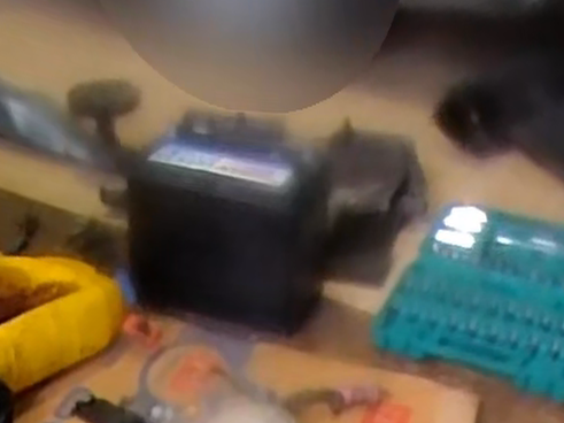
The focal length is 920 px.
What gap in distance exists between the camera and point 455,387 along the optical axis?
109.0 cm

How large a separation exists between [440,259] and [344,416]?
359mm

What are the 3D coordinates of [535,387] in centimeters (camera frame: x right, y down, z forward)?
(29.6, 20.6, 109.4)

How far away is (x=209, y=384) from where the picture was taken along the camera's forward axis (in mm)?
1031

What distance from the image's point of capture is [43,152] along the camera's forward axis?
1.588 metres

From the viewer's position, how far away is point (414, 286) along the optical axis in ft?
4.061

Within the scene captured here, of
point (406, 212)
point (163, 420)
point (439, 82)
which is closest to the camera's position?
point (163, 420)

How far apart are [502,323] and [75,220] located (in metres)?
0.609

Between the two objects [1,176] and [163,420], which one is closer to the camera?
[163,420]

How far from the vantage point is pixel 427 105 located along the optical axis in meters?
1.935

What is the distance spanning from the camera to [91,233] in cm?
125.8

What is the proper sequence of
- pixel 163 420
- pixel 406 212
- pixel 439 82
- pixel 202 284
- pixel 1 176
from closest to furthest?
pixel 163 420 → pixel 202 284 → pixel 406 212 → pixel 1 176 → pixel 439 82

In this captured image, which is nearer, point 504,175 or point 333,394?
point 333,394

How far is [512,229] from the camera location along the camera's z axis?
1437mm

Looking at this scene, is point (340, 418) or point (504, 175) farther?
point (504, 175)

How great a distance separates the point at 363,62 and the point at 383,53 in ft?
0.266

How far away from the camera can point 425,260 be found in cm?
128.0

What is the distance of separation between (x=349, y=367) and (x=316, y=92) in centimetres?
124.0

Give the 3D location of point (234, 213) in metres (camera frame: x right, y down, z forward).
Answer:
(-0.056, 0.002, 1.084)

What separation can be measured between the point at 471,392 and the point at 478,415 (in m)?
0.031

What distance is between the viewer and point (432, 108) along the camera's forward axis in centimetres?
195.0

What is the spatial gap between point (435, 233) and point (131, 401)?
56.7cm

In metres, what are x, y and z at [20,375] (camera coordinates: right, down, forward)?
(-0.279, 0.175, 0.963)
